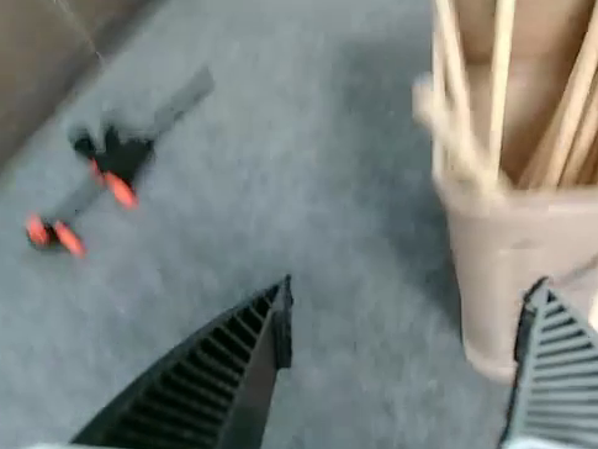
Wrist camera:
depth of the spot at pixel [238, 170]:
40 cm
proximity winner the spot at pixel [67, 237] vs the spot at pixel [146, 89]:
the spot at pixel [67, 237]
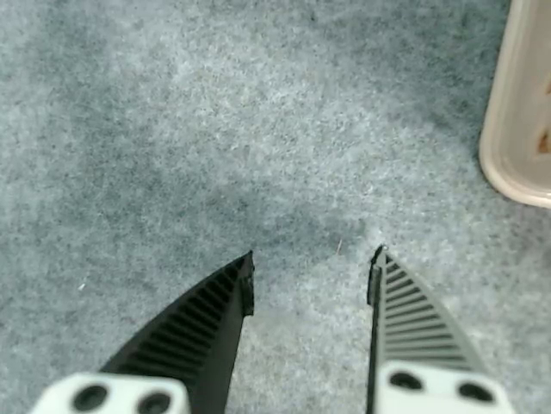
depth of the spot at pixel [328, 194]:
14 cm
proximity winner the spot at pixel [193, 22] vs the spot at pixel [382, 264]:
the spot at pixel [382, 264]
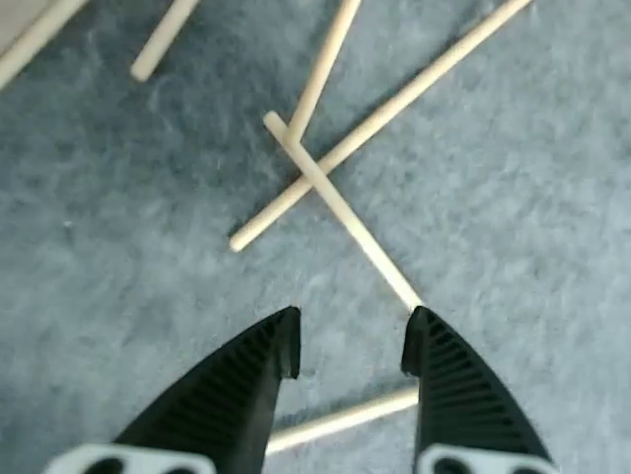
depth of the spot at pixel [49, 176]:
14 cm
